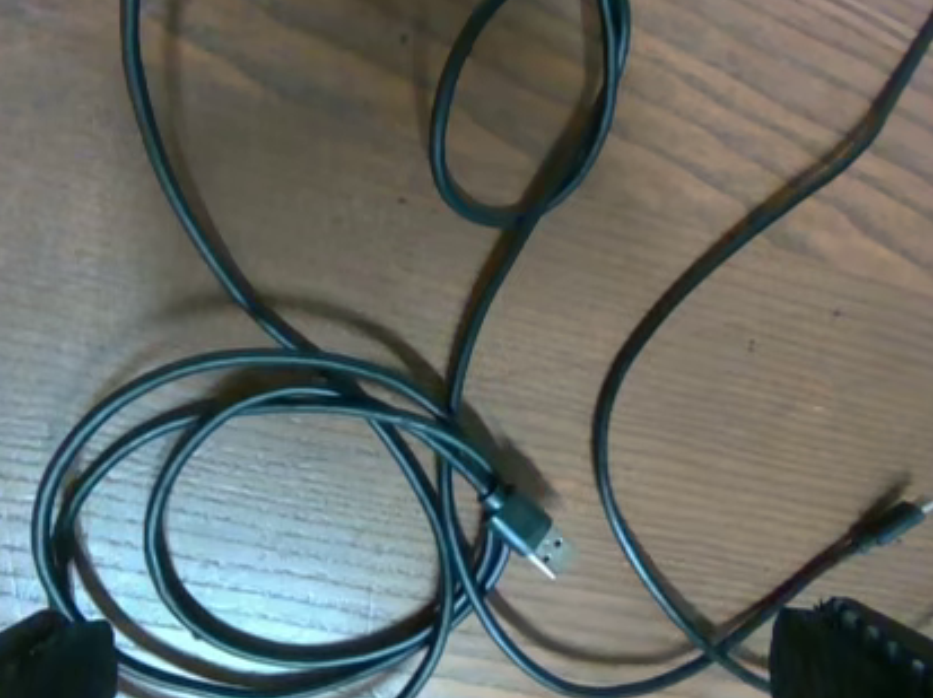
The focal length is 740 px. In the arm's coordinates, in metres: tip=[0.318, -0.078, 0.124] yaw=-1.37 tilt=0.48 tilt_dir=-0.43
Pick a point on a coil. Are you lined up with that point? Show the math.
Coil: pixel (256, 541)
Spot straight below the gripper: (308, 461)
Gap right in the image ≈ -0.015 m
Gap up in the image ≈ -0.023 m
Image right, in the arm's axes = (cos(yaw), sin(yaw)) = (cos(-1.37), sin(-1.37)) = (0.199, -0.980)
Image up, in the arm's axes = (-sin(yaw), cos(yaw)) = (0.980, 0.199)
Move = gap right × image right + gap up × image up = -0.015 × (0.199, -0.980) + (-0.023) × (0.980, 0.199) = (-0.026, 0.010) m
Target = tip + move = (0.318, -0.078) + (-0.026, 0.010) = (0.292, -0.068) m
Distance to move = √((-0.026)² + 0.010²) = 0.028 m
Lined up (within 0.02 m)? 0.028 ≥ 0.02, so no
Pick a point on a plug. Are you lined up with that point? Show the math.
Plug: pixel (532, 531)
Spot straight below the gripper: (308, 461)
Gap right in the image ≈ 0.069 m
Gap up in the image ≈ -0.023 m
Image right, in the arm's axes = (cos(yaw), sin(yaw)) = (cos(-1.37), sin(-1.37)) = (0.199, -0.980)
Image up, in the arm's axes = (-sin(yaw), cos(yaw)) = (0.980, 0.199)
Move = gap right × image right + gap up × image up = 0.069 × (0.199, -0.980) + (-0.023) × (0.980, 0.199) = (-0.009, -0.072) m
Target = tip + move = (0.318, -0.078) + (-0.009, -0.072) = (0.309, -0.150) m
Distance to move = √((-0.009)² + (-0.072)²) = 0.073 m
Lined up (within 0.02 m)? 0.073 ≥ 0.02, so no
